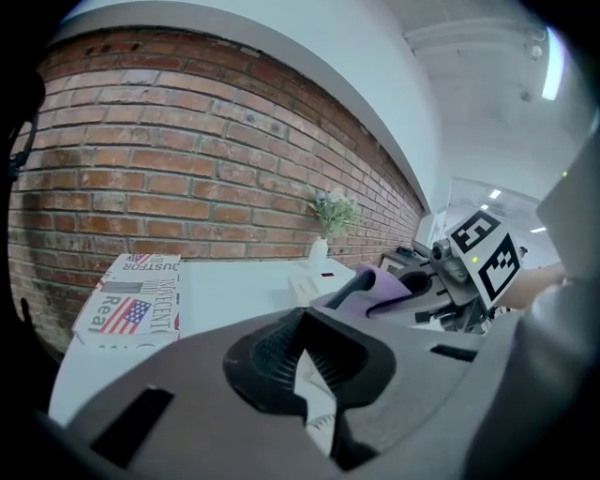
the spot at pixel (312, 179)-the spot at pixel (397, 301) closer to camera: The spot at pixel (397, 301)
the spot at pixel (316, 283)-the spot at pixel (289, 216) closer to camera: The spot at pixel (316, 283)
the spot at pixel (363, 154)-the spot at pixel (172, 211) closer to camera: The spot at pixel (172, 211)
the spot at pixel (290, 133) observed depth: 41.4 cm
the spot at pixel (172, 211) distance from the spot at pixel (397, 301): 50.8 cm
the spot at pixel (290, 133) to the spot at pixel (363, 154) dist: 43.9 cm
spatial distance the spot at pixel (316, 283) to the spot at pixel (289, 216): 28.7 cm
